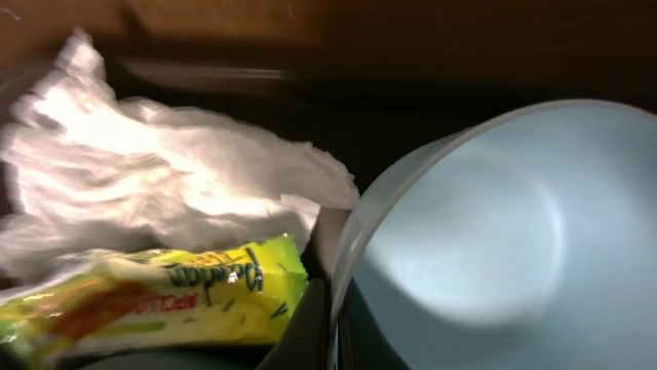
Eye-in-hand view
1. How far away does point [354, 113] sit from the point where this was shot?
(A) 8.8 cm
(B) 21.5 cm
(C) 13.7 cm
(D) 5.6 cm
(C)
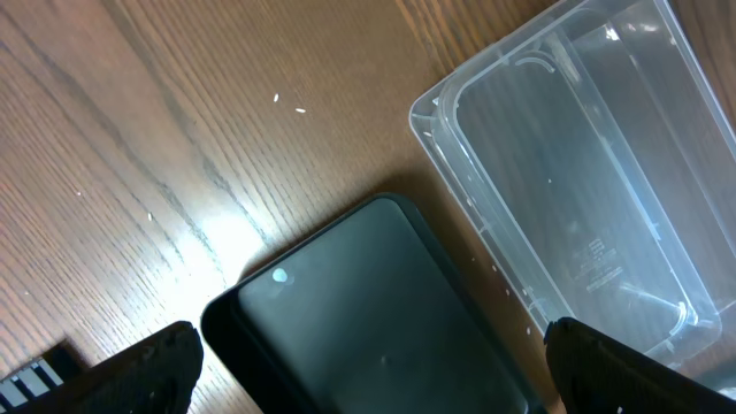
2. How far away does point [568, 282] sit from the point where this was shot?
(A) 189.8 cm
(B) 59.0 cm
(C) 105.9 cm
(D) 32.9 cm
(D)
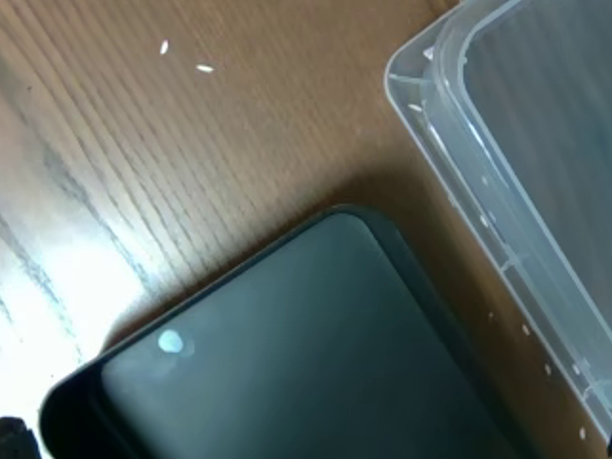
3. How far away does point [462, 138] sit from the point where this was shot?
(A) 64.4 cm
(B) 135.2 cm
(C) 30.7 cm
(C)
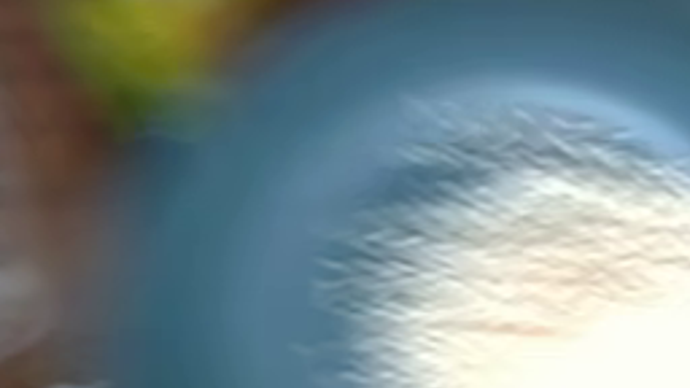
4. How far away does point [92, 308] sit from the point where this was shot?
(A) 25.3 cm
(B) 38.8 cm
(A)
